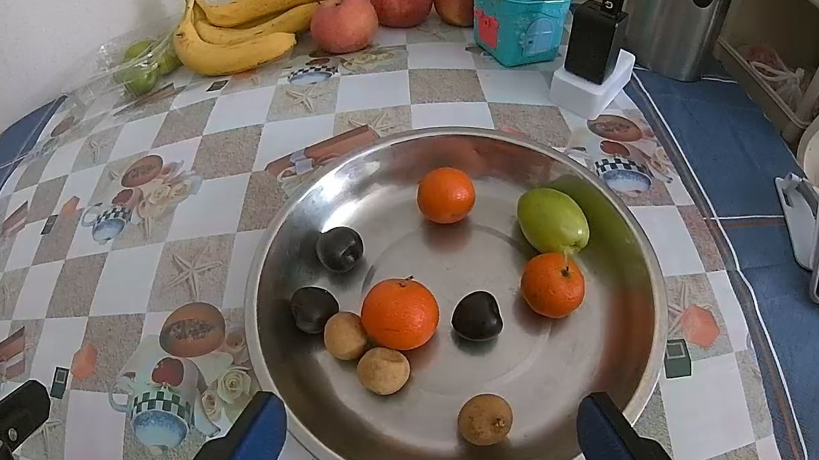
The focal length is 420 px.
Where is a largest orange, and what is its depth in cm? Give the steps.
Position in the image: (398, 313)
Edges: (363, 303), (437, 323)
Size in pixels = sqrt((437 - 363)^2 + (323 - 303)^2) = 77 px
True size: about 3.9 cm
Distance from the camera = focal length * true size / size in pixels = 420 * 3.9 / 77 = 21.3 cm
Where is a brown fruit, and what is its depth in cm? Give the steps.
Position in the image: (484, 419)
Edges: (457, 419), (512, 419)
Size in pixels = 512 - 457 = 55 px
True size: about 2.7 cm
Distance from the camera = focal length * true size / size in pixels = 420 * 2.7 / 55 = 20.6 cm
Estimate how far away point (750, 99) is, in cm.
37.2
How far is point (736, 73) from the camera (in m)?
0.40
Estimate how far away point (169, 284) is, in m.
0.26
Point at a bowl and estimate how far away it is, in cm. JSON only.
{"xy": [398, 444], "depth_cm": 20.1}
